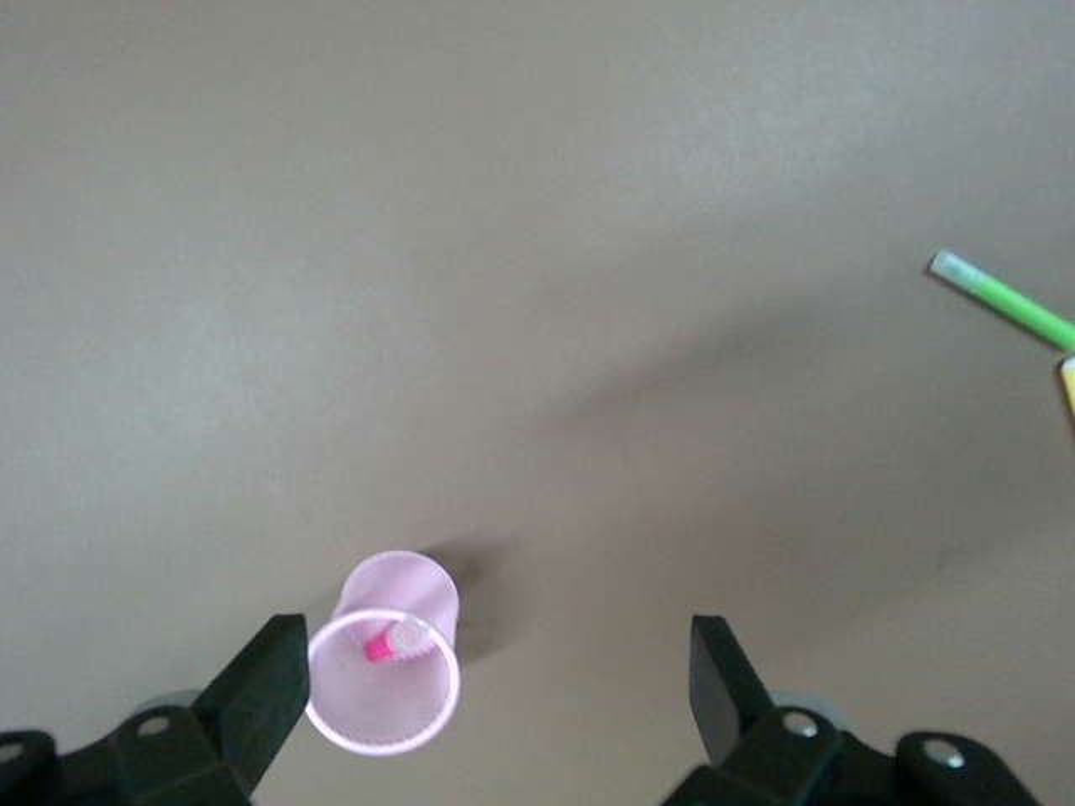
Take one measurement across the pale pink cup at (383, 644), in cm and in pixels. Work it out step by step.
Real size ≈ 13.1 cm
Edges: (383, 553), (383, 756)
Size in the image = 756 − 553 = 203 px
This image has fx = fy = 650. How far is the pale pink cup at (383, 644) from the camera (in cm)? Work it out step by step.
Distance from the camera = focal length × real size / size in the image = 650 × 13.1 / 203 = 41.9 cm
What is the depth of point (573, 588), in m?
0.478
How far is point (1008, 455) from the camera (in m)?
0.489
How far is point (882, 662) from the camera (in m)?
0.506
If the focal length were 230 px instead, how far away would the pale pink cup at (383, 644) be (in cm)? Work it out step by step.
Distance from the camera = focal length × real size / size in the image = 230 × 13.1 / 203 = 14.8 cm
